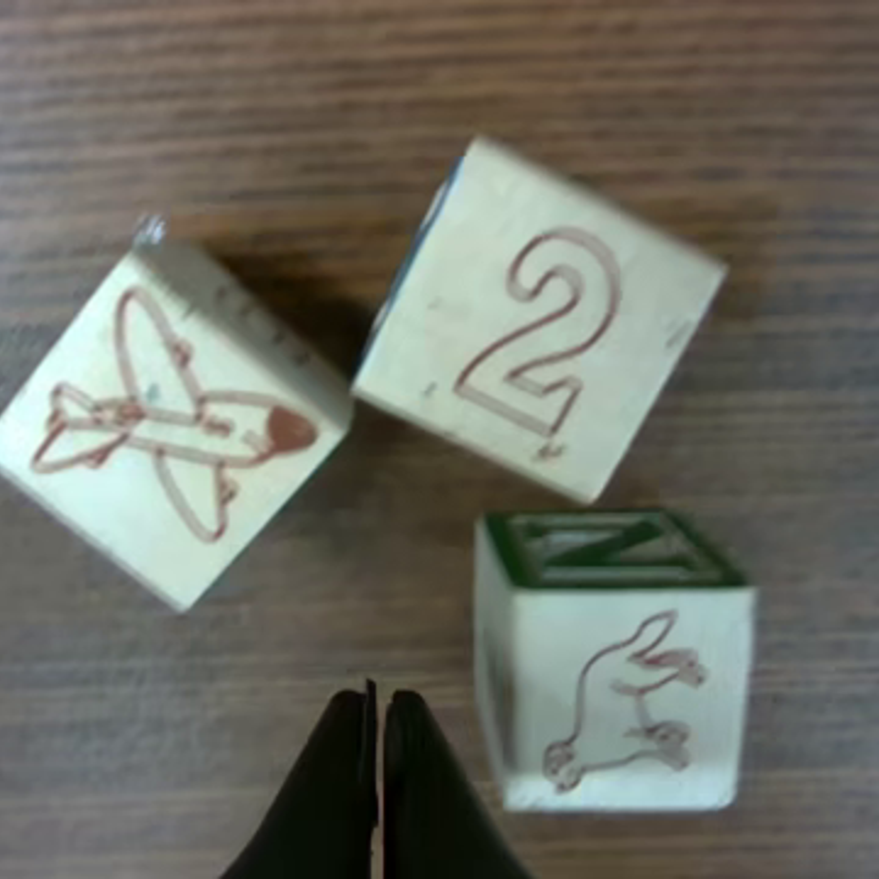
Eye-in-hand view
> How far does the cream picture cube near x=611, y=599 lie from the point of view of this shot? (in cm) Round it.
about 9 cm
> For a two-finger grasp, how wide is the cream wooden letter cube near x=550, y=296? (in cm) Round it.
about 3 cm
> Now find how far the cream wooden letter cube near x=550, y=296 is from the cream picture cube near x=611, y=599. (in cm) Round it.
about 4 cm
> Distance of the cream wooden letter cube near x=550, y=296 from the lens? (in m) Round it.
about 0.08 m
